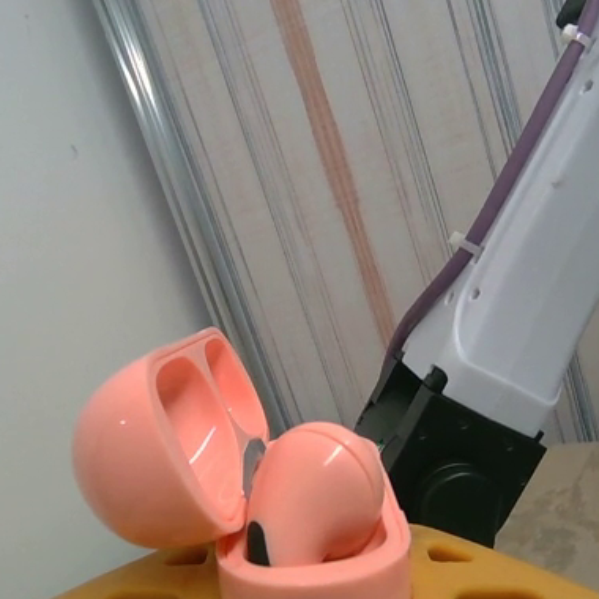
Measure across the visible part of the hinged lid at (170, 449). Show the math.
Real size ≈ 2.0 cm
Opposite edges: (134, 362), (210, 542)
Apparent size = √((210 - 134)² + (542 - 362)²) = 195 px
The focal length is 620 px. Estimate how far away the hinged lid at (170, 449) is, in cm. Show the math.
Depth = focal length · real size / apparent size = 620 · 2.0 / 195 = 6.4 cm
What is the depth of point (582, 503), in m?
0.599
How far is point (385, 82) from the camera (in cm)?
74.4
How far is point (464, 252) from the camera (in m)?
0.273
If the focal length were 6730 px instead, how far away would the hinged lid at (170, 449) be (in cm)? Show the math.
Depth = focal length · real size / apparent size = 6730 · 2.0 / 195 = 69.0 cm
